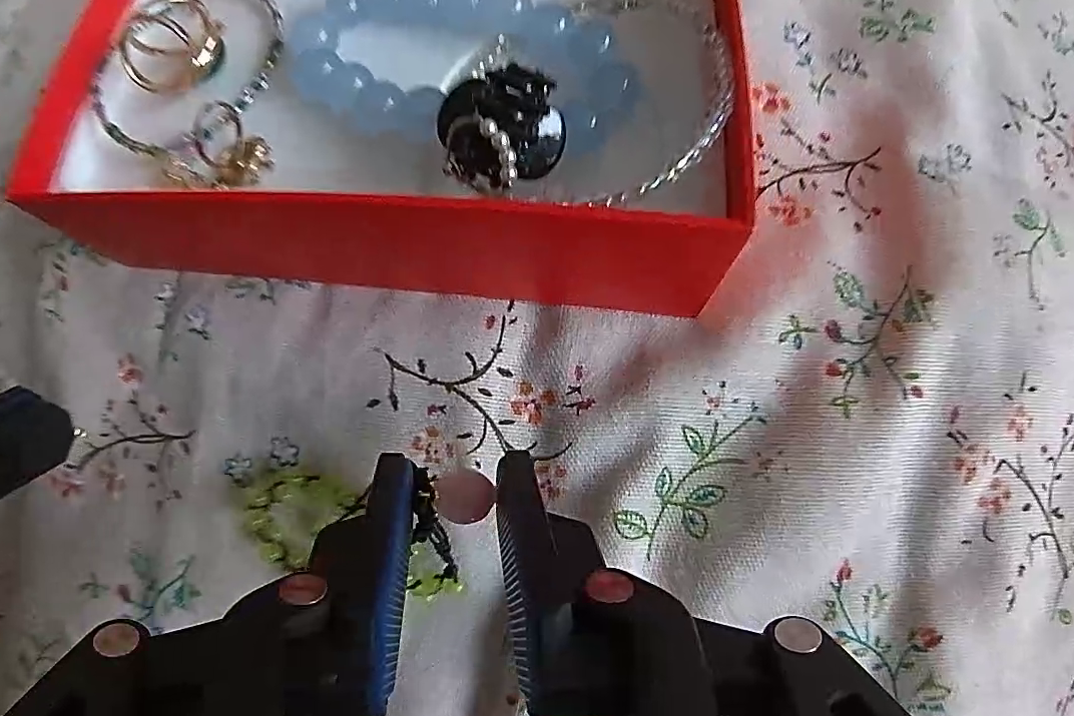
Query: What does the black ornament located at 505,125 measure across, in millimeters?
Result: I'd say 22 mm.
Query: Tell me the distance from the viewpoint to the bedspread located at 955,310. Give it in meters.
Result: Roughly 0.122 m from the viewpoint.
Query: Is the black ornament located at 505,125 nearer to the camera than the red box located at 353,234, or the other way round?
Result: The nearer one is the black ornament.
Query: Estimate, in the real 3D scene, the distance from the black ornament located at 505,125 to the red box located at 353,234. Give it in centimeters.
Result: Just about 4.0 cm.
